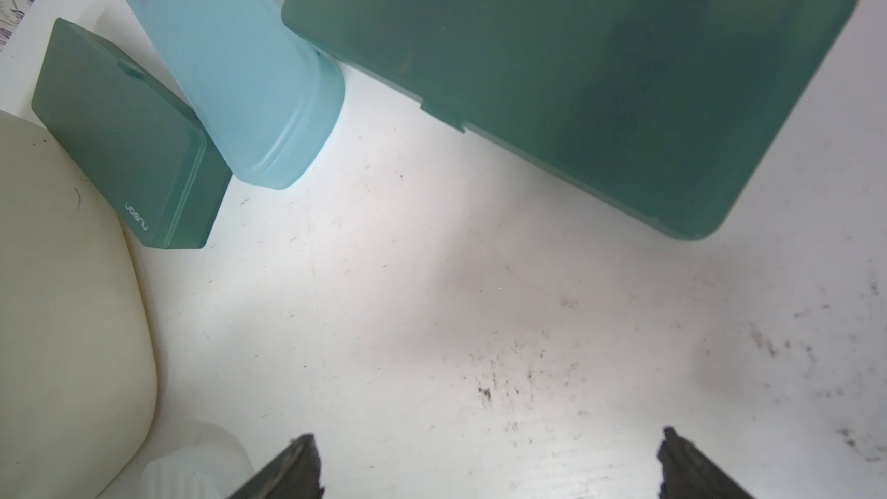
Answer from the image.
[request] Distance of the light blue case located at 260,86 from the gripper fingertips?
A. 0.19 meters B. 0.33 meters
[reply] A
[request] Say whether the dark green case located at 123,125 is less than 0.5 meters from the pincer tips.
A. Yes B. No
[reply] A
